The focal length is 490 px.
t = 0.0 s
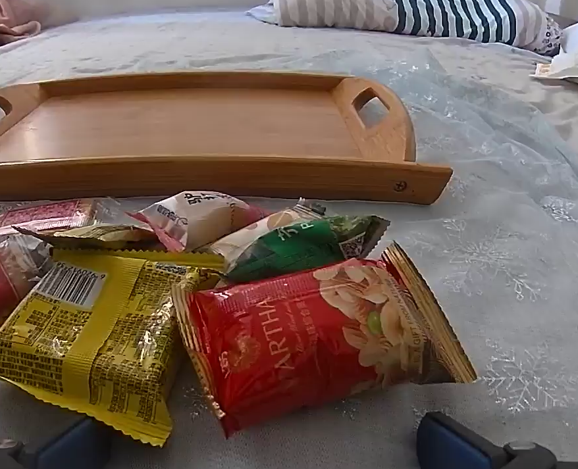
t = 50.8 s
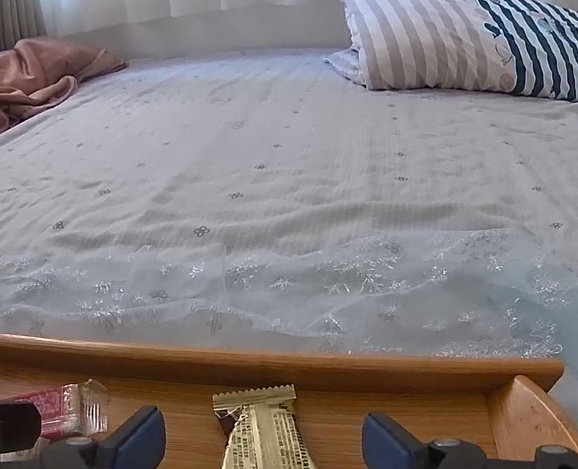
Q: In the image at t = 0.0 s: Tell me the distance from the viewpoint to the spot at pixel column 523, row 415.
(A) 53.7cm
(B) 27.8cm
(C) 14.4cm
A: C
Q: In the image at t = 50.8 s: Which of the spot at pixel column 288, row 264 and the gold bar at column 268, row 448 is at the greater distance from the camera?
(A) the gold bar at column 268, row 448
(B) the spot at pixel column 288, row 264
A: B
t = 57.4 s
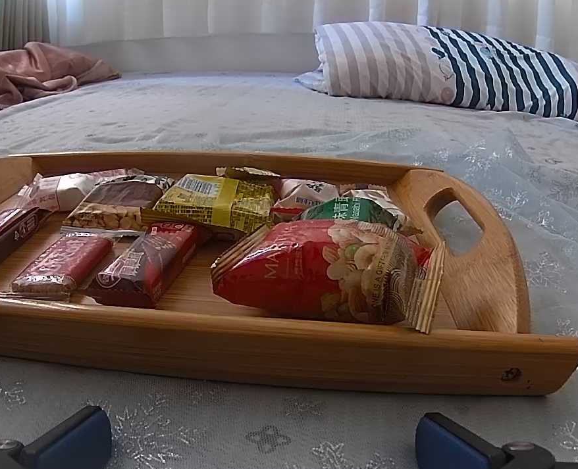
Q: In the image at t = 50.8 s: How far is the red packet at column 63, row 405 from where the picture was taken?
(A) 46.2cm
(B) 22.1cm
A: B
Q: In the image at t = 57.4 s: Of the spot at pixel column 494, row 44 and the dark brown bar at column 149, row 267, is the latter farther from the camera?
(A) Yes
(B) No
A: B
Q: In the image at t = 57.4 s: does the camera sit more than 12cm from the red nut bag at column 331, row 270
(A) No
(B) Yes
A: B
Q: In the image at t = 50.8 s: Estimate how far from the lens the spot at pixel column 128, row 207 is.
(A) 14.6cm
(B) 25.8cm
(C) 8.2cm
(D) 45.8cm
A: D
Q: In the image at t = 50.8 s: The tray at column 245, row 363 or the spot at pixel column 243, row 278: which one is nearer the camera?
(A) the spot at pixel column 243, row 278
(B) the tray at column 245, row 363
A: B
